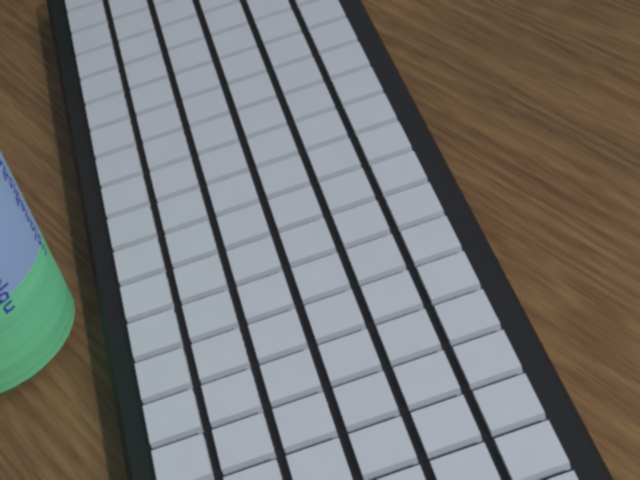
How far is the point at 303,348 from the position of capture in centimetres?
43.0

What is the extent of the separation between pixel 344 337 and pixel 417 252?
4.1 cm

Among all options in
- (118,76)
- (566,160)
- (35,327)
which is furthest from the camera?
(118,76)

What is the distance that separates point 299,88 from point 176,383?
149 millimetres

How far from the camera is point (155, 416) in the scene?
0.42 metres

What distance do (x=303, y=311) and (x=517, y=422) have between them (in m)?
0.09

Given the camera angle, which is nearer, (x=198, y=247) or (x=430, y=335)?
(x=430, y=335)

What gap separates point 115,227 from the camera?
1.616 ft

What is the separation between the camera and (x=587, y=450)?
378mm

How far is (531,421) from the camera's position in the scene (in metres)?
0.39

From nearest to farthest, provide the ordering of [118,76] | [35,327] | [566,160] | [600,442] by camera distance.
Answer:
[600,442]
[35,327]
[566,160]
[118,76]

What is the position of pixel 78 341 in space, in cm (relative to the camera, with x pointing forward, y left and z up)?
(47.9, 8.4, -3.5)

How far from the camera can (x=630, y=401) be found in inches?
15.94

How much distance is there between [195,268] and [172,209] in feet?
0.12

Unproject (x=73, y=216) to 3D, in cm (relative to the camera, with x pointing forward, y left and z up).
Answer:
(53.1, 9.5, 0.9)

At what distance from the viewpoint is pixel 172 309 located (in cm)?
45.4

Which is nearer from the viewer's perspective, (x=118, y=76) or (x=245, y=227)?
(x=245, y=227)

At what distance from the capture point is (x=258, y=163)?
1.643 feet

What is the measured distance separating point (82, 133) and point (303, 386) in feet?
0.59

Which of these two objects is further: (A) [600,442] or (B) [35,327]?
(B) [35,327]

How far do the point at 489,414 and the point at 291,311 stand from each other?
3.14 inches

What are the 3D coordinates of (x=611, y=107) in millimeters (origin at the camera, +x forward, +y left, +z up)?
(505, -107, 48)

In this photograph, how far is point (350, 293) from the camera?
440 millimetres
